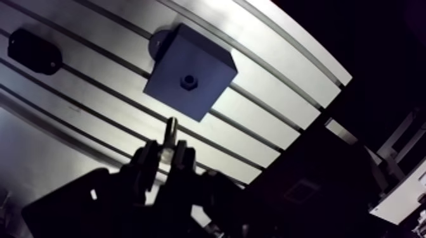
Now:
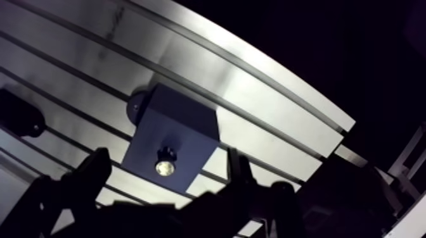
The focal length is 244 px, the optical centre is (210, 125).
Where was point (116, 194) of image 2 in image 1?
[126, 133]
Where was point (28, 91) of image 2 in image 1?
[49, 30]
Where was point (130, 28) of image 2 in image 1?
out of view
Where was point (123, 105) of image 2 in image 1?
[146, 42]
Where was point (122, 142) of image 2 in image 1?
[139, 78]
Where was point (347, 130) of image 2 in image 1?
[345, 84]
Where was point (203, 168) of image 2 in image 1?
[213, 107]
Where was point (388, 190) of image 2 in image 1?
[377, 169]
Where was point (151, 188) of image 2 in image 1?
[160, 127]
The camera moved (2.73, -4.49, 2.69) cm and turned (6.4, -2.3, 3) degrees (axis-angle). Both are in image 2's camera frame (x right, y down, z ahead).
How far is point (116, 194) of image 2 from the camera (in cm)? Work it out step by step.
Match in image 1: (126, 133)
Lens distortion: too large to triangulate
Depth by eye ≈ 34.5 cm
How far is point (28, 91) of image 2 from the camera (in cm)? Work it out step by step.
Match in image 1: (49, 30)
Lens distortion: too large to triangulate
Depth by eye ≈ 26.2 cm
